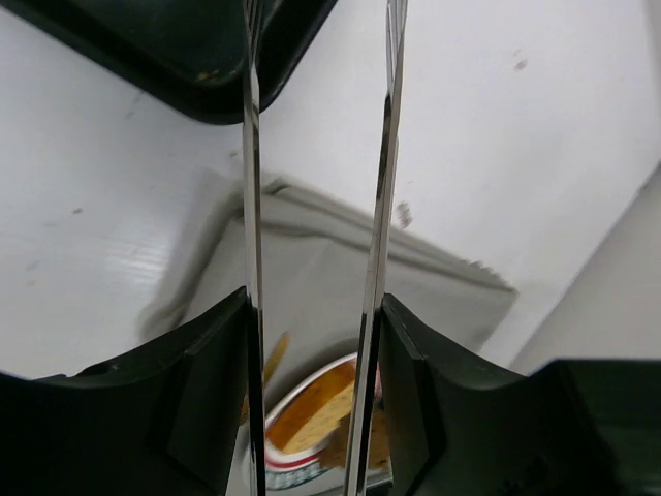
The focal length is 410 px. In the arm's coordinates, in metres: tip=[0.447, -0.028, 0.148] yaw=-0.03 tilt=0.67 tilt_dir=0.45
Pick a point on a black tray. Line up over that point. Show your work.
Black tray: at (178, 49)
Going straight down, the gripper lands at: (193, 178)
Offset right in the picture: about 0.004 m
Offset up in the picture: about 0.069 m
Picture right, in the arm's axes = (cos(yaw), sin(yaw)) = (cos(-0.03), sin(-0.03)) = (1.000, -0.030)
Picture up, in the arm's axes = (-sin(yaw), cos(yaw)) = (0.030, 1.000)
Move = offset right * picture right + offset up * picture up = 0.004 * (1.000, -0.030) + 0.069 * (0.030, 1.000) = (0.006, 0.069) m
Target = tip + move = (0.447, -0.028) + (0.006, 0.069) = (0.453, 0.041) m
Length of the move = sqrt(0.006^2 + 0.069^2) = 0.069 m
Lined up to begin with (within 0.02 m)? 0.069 >= 0.02, so no
